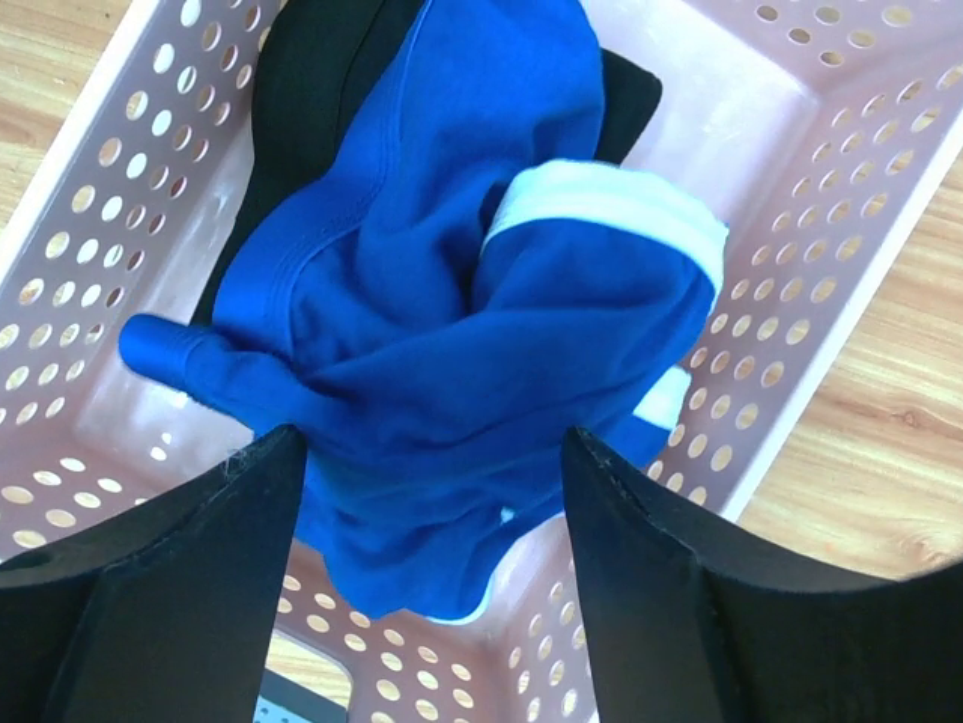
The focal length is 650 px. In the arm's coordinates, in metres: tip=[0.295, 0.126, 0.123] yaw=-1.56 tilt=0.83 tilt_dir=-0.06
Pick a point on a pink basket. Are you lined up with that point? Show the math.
Pink basket: at (829, 97)
Going straight down, the gripper lands at: (433, 442)
Offset right in the picture ≈ 0.157 m
Offset up in the picture ≈ 0.116 m
Picture right, in the arm's axes = (cos(yaw), sin(yaw)) = (cos(-1.56), sin(-1.56)) = (0.011, -1.000)
Picture up, in the arm's axes = (-sin(yaw), cos(yaw)) = (1.000, 0.011)
Move = offset right * picture right + offset up * picture up = 0.157 * (0.011, -1.000) + 0.116 * (1.000, 0.011) = (0.118, -0.156) m
Target = tip + move = (0.295, 0.126) + (0.118, -0.156) = (0.413, -0.030) m
Length of the move = sqrt(0.118^2 + (-0.156)^2) = 0.196 m
Lined up (within 0.02 m)? 0.196 >= 0.02, so no
